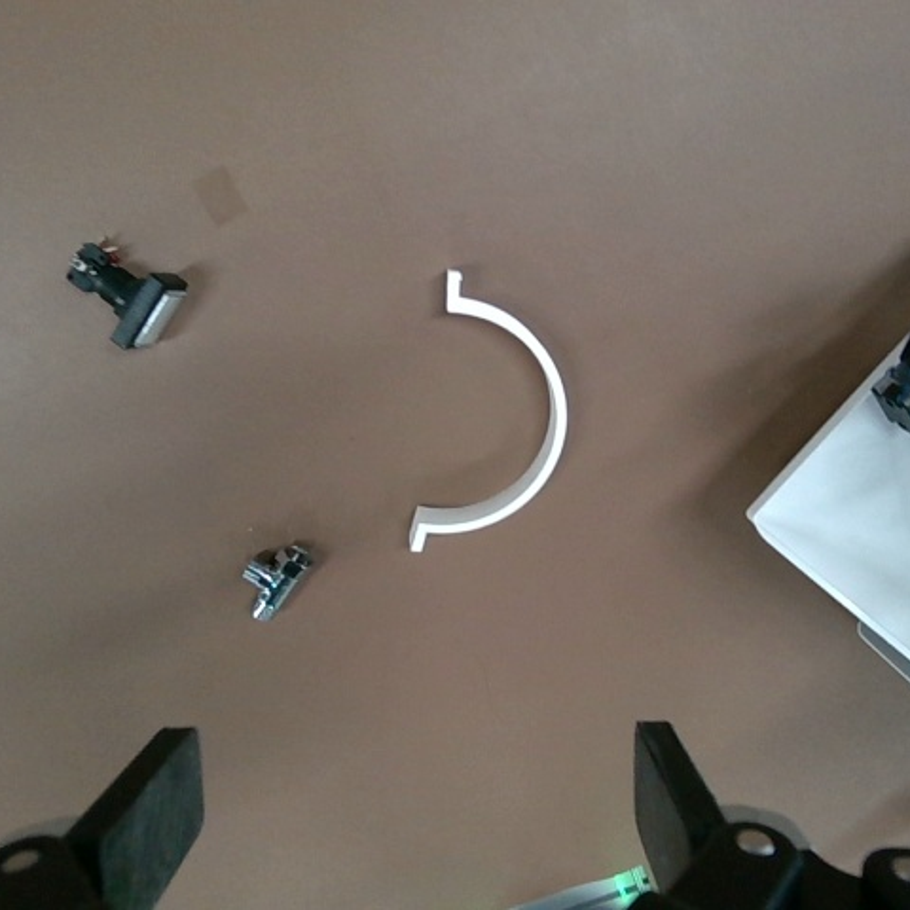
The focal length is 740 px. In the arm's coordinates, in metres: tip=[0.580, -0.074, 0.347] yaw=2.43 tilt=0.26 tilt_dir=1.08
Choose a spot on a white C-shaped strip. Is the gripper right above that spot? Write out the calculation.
White C-shaped strip: pixel (431, 520)
Where the gripper would land: (419, 379)
Offset right in the picture ~ 0.004 m
Offset up in the picture ~ -0.098 m
Picture right, in the arm's axes = (cos(yaw), sin(yaw)) = (cos(2.43), sin(2.43)) = (-0.757, 0.653)
Picture up, in the arm's axes = (-sin(yaw), cos(yaw)) = (-0.653, -0.757)
Move = offset right * picture right + offset up * picture up = 0.004 * (-0.757, 0.653) + (-0.098) * (-0.653, -0.757) = (0.061, 0.077) m
Target = tip + move = (0.580, -0.074) + (0.061, 0.077) = (0.641, 0.003) m
Length of the move = sqrt(0.061**2 + 0.077**2) = 0.098 m
Lined up (within 0.02 m)? 0.098 >= 0.02, so no
